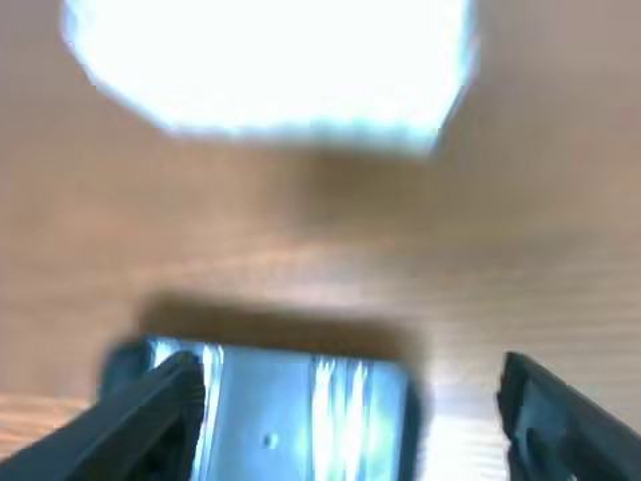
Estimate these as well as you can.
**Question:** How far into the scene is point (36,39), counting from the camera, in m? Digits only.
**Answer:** 0.317

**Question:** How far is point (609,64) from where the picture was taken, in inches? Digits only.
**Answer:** 10.4

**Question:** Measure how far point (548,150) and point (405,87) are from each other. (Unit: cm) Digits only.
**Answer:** 10.2

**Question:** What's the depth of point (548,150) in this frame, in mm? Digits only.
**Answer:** 266

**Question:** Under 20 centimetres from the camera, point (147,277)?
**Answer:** no

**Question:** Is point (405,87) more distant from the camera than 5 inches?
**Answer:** yes

